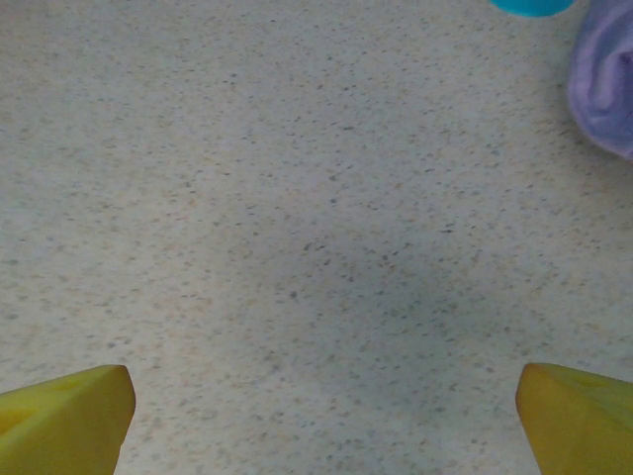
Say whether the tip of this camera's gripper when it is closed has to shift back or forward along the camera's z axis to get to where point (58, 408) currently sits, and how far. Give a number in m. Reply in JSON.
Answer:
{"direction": "back", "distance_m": 0.023}

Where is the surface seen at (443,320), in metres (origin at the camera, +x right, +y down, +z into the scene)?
(0.070, 0.044, 0.215)

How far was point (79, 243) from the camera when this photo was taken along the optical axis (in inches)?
10.02

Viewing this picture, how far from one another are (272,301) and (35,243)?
169 millimetres

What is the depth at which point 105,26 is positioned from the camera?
351 millimetres

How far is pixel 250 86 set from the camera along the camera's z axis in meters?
0.303

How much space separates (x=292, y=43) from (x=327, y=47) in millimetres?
31

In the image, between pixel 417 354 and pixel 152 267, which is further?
pixel 152 267

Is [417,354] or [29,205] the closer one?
[417,354]

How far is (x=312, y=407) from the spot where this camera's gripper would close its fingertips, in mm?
120

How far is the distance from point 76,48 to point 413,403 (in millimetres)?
393

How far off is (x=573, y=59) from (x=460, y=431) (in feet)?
0.740

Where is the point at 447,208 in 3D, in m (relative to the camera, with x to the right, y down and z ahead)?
(0.082, -0.021, 0.244)

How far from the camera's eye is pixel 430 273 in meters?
0.227

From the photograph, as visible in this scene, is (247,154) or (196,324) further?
(247,154)

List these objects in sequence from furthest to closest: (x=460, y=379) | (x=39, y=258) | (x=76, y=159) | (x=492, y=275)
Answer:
(x=76, y=159) → (x=39, y=258) → (x=492, y=275) → (x=460, y=379)

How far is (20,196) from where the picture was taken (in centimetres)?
27.5

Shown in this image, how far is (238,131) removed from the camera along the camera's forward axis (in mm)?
285

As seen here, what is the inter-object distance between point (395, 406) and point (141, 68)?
0.321 meters

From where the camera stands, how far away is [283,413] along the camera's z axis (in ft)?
0.660

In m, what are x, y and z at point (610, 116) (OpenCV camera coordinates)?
(0.170, -0.073, 0.223)

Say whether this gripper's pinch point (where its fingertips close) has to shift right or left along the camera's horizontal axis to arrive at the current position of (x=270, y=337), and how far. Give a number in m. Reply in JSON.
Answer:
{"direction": "left", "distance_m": 0.028}

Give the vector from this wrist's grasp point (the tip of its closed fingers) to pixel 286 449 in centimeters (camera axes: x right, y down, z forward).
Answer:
(-1.7, 7.0, 10.1)

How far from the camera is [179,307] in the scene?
23.0 cm

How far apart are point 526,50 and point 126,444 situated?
1.236 feet

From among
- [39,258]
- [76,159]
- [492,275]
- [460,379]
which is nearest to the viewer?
[460,379]

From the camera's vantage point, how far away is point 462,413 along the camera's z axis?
0.639 feet
